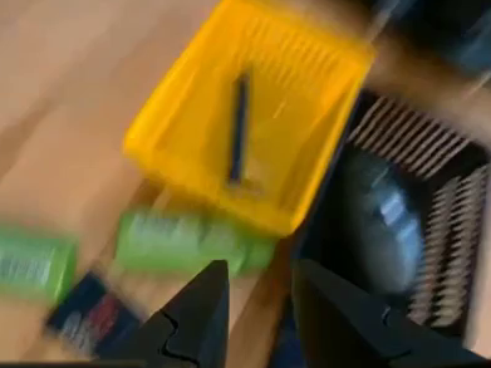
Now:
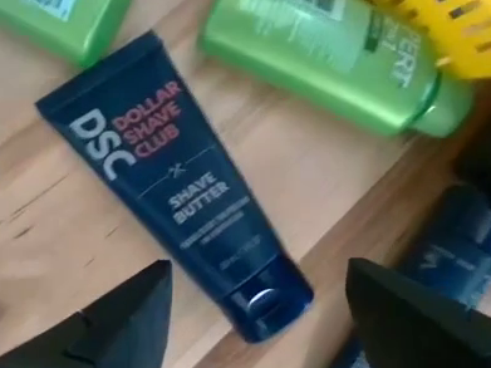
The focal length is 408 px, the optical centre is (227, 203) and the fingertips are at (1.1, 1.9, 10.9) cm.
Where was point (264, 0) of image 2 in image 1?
[142, 234]
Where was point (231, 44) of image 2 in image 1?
[136, 256]
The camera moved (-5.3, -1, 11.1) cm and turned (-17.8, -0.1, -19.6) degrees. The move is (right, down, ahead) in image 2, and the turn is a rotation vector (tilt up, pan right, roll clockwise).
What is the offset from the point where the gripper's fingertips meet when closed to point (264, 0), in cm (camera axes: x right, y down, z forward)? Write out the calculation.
Match in image 1: (142, 234)
Lens distortion: small
Corrected for the turn = (142, 234) rotated by (17.8, 0.1, 19.6) degrees = (156, 76)
Parallax in x = 156 - 264 = -108 px
Pixels from centre = 156 - 227 = -71 px
Depth = (focal length × move right - pixels from centre × move ahead) / parallax = (408 × (-5.3) - (-71) × 11.1) / (-108) = (-2162.4 - (-788.1)) / (-108) = -1374.3 / (-108) = 12.7 cm
Right of the camera = (x - centre x) × depth / focal length = (264 - 227) × 12.7 / 408 = 1.2 cm
Down from the camera = (y - centre y) × depth / focal length = (0 - 203) × 12.7 / 408 = -6.3 cm
From the fingertips = (right, down, depth) - fingertips = (1.2, -6.3, 12.7) - (1.1, 1.9, 10.9) = (0.1, -8.2, 1.8) cm
Would the fingertips close on that exact spot? no
